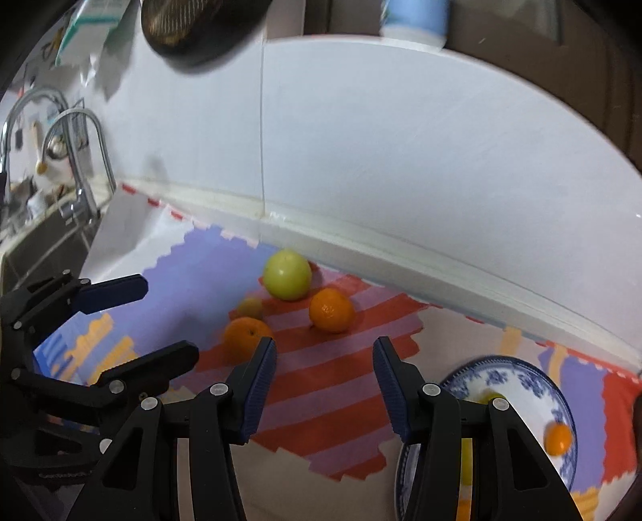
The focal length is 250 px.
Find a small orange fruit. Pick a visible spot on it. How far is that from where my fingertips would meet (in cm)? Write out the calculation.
Where the fingertips would meet: at (326, 343), depth: about 12.9 cm
Small orange fruit: at (331, 311), depth: about 20.4 cm
Ahead = object depth - fingertip depth = 20.4 - 12.9 = 7.5 cm
Right of the fingertips: about 0.4 cm
Down from the fingertips: about -0.6 cm
Straight-line distance = sqrt(ahead^2 + right^2 + down^2) = sqrt(7.5^2 + 0.4^2 + (-0.6)^2) = 7.5 cm
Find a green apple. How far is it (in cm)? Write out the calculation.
Position in the image: (286, 272)
Edge pixels: (281, 299), (293, 250)
Size in pixels = sqrt((293 - 281)^2 + (299 - 250)^2) = 50 px
Actual size: about 4.8 cm
Depth = focal length * actual size / size in pixels = 250 * 4.8 / 50 = 24.0 cm
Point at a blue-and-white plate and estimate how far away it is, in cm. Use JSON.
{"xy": [469, 386], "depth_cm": 17.4}
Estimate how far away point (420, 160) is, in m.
0.178
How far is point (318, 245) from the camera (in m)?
0.264
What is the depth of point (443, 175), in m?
0.178
